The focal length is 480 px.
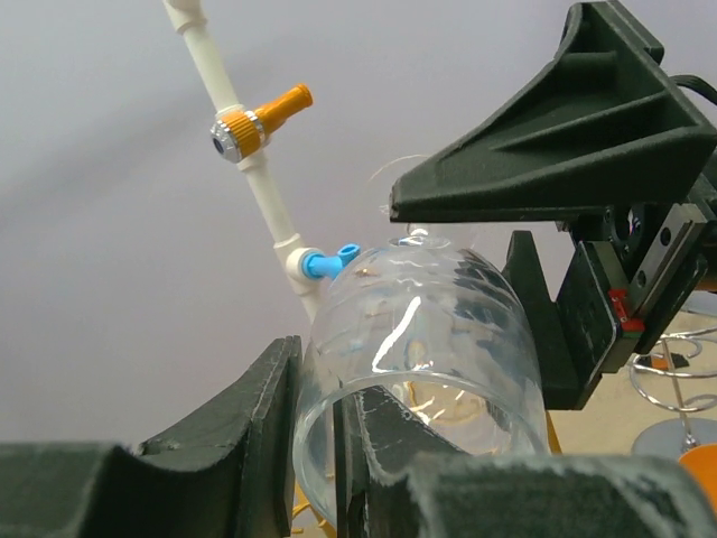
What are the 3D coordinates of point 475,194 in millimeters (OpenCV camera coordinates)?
(32, -21, 134)

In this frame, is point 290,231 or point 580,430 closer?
point 290,231

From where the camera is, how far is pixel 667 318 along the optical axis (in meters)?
0.167

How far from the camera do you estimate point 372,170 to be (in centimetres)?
78.2

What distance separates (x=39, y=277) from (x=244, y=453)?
68.4cm

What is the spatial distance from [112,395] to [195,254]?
0.232 m

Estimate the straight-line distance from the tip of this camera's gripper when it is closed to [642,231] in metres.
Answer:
0.126

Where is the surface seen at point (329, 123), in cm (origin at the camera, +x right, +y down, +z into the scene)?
(-4.5, -22.4, 74.6)

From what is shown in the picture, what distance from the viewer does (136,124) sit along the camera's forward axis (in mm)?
637

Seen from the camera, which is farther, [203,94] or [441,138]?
[441,138]

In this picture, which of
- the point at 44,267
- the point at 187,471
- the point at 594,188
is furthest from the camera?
the point at 44,267

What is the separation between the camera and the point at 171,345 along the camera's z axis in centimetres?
69.5

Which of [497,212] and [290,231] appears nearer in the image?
[497,212]

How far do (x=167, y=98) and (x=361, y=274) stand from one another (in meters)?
0.619

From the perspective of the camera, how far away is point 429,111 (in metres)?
0.807

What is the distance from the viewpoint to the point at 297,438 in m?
0.106

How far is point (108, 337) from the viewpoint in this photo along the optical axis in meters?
0.660

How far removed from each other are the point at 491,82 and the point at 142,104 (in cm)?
57.0

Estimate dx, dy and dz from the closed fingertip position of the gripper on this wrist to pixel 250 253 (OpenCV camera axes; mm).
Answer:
(-150, -48, 572)

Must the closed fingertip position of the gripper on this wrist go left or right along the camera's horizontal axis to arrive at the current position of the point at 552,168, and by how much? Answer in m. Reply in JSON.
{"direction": "right", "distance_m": 0.065}

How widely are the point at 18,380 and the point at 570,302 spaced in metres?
0.700

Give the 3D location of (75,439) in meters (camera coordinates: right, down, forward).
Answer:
(-0.399, 0.241, 0.659)

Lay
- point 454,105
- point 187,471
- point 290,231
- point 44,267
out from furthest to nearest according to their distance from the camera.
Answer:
point 454,105 → point 44,267 → point 290,231 → point 187,471

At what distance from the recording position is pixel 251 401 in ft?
0.303

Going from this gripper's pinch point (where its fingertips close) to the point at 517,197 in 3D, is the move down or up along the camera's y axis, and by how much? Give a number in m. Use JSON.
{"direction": "up", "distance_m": 0.045}

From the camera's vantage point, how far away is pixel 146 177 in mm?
651

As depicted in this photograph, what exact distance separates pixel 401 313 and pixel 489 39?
2.784 feet
